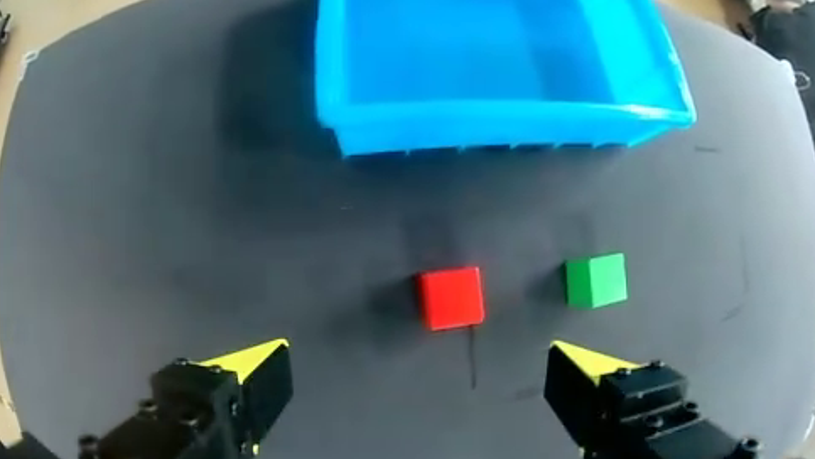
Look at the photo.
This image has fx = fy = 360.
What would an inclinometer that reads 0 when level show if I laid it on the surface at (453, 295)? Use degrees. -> 2
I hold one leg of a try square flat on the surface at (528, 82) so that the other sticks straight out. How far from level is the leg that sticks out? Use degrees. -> 90
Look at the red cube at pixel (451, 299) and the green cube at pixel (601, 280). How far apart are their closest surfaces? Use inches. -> 2.6
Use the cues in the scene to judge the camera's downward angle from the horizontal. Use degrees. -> 82
